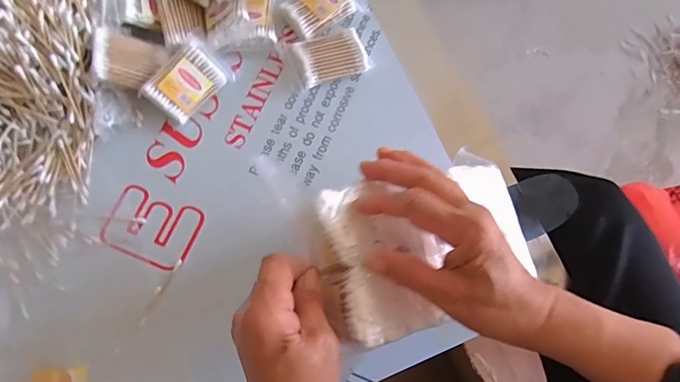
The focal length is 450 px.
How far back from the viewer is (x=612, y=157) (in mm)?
1030

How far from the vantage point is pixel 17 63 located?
17.09 inches

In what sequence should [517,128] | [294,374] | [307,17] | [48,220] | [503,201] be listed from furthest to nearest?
[517,128]
[307,17]
[48,220]
[503,201]
[294,374]

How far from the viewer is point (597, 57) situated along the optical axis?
1.09 metres

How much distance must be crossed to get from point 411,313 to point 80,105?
397mm

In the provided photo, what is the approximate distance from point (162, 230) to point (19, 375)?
17.8 cm

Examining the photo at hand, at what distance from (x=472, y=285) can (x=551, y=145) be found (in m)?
0.89

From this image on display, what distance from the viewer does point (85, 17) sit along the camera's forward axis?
18.41 inches

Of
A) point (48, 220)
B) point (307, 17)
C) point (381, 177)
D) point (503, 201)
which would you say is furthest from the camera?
point (307, 17)

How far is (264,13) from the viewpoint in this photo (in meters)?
0.53

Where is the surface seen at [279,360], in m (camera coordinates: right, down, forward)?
(-0.035, 0.099, 0.260)

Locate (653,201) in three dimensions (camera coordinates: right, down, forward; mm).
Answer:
(469, 17, 679)

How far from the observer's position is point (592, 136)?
104.5cm

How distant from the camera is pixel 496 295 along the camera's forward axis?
26.7 centimetres

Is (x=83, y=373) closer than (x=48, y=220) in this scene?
Yes

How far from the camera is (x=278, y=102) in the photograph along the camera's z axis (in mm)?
515

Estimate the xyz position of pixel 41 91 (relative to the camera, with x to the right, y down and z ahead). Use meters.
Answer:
(-0.298, -0.099, 0.457)

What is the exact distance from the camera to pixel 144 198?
473mm

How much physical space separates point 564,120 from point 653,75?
0.25 m

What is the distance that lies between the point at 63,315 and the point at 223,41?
328 millimetres

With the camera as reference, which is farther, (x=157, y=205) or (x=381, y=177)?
(x=157, y=205)

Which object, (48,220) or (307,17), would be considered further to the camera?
(307,17)

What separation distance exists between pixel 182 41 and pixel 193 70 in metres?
0.04
